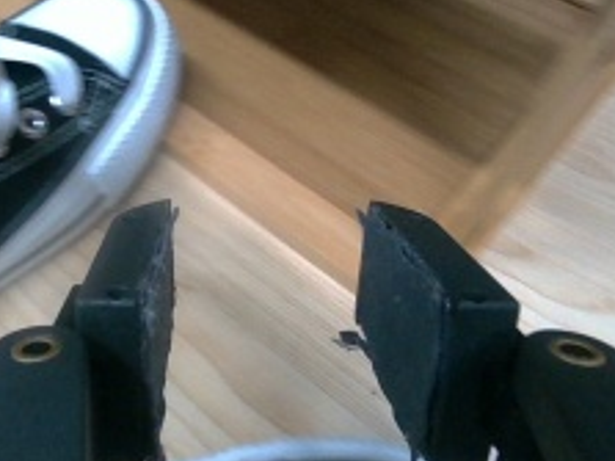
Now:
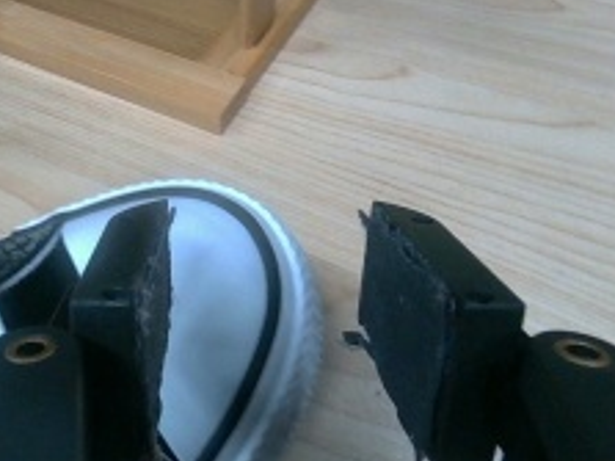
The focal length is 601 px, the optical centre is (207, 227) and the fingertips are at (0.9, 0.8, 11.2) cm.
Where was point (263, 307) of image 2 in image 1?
out of view
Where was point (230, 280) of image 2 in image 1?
out of view
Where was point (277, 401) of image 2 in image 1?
out of view
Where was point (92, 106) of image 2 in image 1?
[287, 268]
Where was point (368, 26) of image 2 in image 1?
[579, 238]
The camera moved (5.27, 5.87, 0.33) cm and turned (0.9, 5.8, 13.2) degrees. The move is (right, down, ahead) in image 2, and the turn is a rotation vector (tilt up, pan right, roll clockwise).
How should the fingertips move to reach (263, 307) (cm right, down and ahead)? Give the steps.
In image 1: out of view, so can't triangulate
Estimated depth ≈ 12.3 cm
Right of the camera = (x - centre x) · depth / focal length = (263 - 207) · 12.3 / 601 = 1.1 cm
Down from the camera = (y - centre y) · depth / focal length = (307 - 227) · 12.3 / 601 = 1.6 cm
Offset = (right, down, depth) - fingertips = (1.1, 1.6, 12.3) - (0.9, 0.8, 11.2) = (0.2, 0.8, 1.1) cm
Would closing now pinch that exact spot? maybe
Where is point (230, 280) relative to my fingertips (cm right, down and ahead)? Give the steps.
In image 1: out of view, so can't triangulate
Estimated depth ≈ 12.5 cm
Right of the camera = (x - centre x) · depth / focal length = (230 - 207) · 12.5 / 601 = 0.5 cm
Down from the camera = (y - centre y) · depth / focal length = (280 - 227) · 12.5 / 601 = 1.1 cm
Offset = (right, down, depth) - fingertips = (0.5, 1.1, 12.5) - (0.9, 0.8, 11.2) = (-0.4, 0.3, 1.3) cm
Would closing now pinch that exact spot? maybe
